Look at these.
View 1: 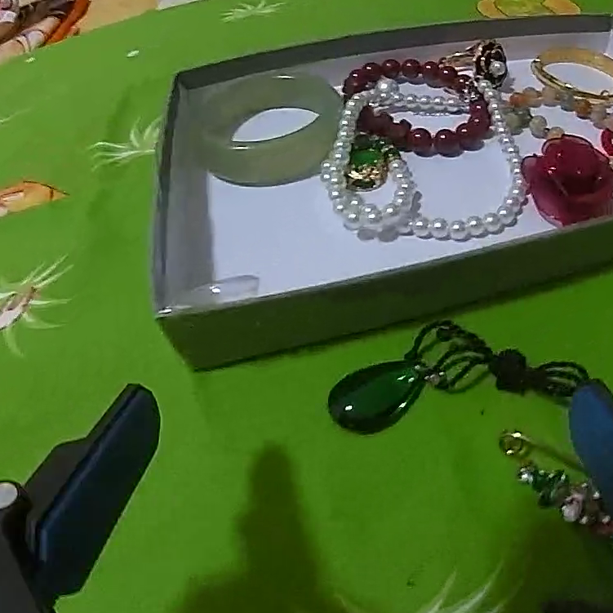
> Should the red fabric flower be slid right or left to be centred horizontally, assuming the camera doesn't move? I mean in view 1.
left
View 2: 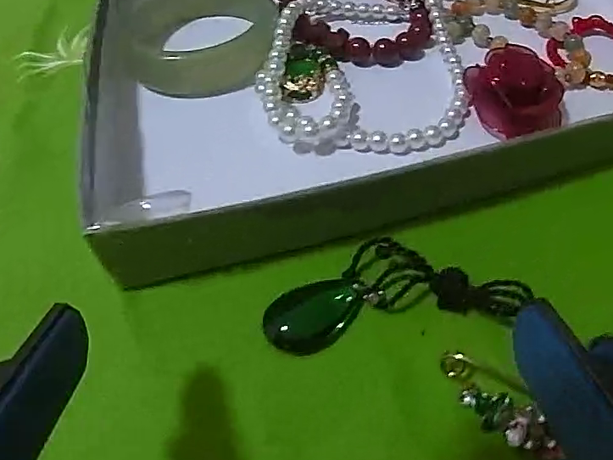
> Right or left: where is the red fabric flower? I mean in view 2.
right
